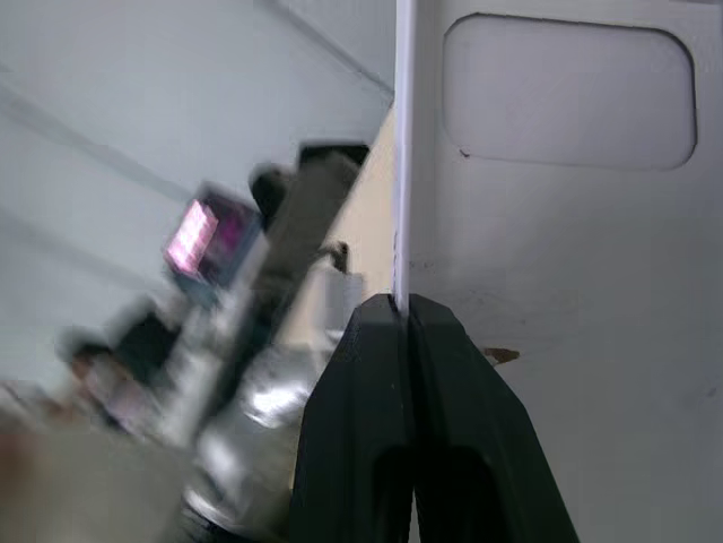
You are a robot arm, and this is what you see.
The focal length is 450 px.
Estimate the distance that separates the lid at x=565, y=226 and the spot at x=664, y=183. Use a full sentence.
Answer: The spot at x=664, y=183 lies at a distance from the lid at x=565, y=226 of about 3.0 centimeters.
I want to know how far the lid at x=565, y=226 is from the camera. Use a full sentence.
Answer: In camera coordinates, the lid at x=565, y=226 has a depth of 11.3 centimeters.
At what distance from the camera does the spot at x=674, y=40 appear? Use a full sentence.
Answer: Relative to the camera, the spot at x=674, y=40 sits at a depth of 12.4 centimeters.
Give an estimate of the distance between the spot at x=624, y=296 and the spot at x=550, y=342. Use a full sentence.
Answer: From the spot at x=624, y=296 to the spot at x=550, y=342 it is 2.4 centimeters.
I'd like the distance from the camera to the spot at x=550, y=342. Use a full sentence.
Answer: The distance between the camera and the spot at x=550, y=342 comes out to 10.9 centimeters.
How much distance separates the camera from the spot at x=624, y=296? Use a full sentence.
Answer: The spot at x=624, y=296 lies at roughly 11.3 centimeters from the camera.
Looking at this photo, what's the depth of the spot at x=673, y=80? Tell me briefly.
Answer: The depth at the spot at x=673, y=80 is 12.1 centimeters.
What distance is there between the spot at x=584, y=189 and the spot at x=674, y=40? Use a full sentence.
Answer: The straight-line distance between the spot at x=584, y=189 and the spot at x=674, y=40 is 5.5 centimeters.
